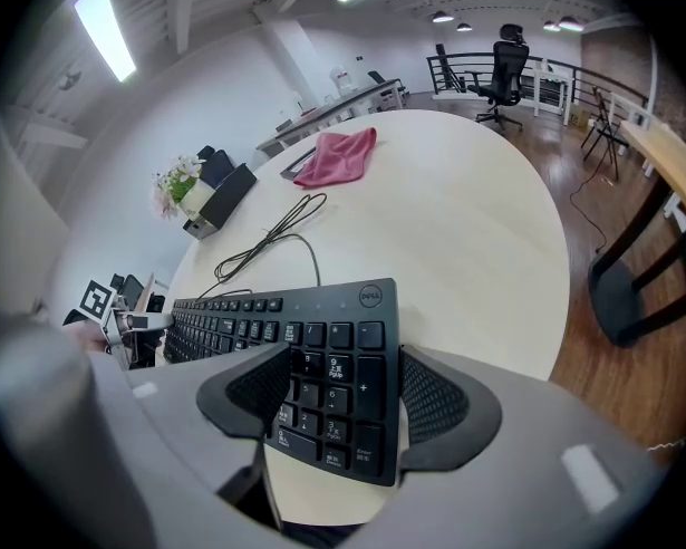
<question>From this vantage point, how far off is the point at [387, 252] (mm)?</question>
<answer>148</answer>
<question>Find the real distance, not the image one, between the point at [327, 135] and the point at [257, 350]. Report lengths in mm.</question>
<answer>383</answer>
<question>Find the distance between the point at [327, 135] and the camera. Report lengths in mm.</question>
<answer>283</answer>
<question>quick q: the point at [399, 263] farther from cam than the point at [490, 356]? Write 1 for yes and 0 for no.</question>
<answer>1</answer>
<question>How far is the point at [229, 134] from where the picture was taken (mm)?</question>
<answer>1717</answer>
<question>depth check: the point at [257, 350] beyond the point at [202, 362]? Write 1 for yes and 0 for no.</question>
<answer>1</answer>
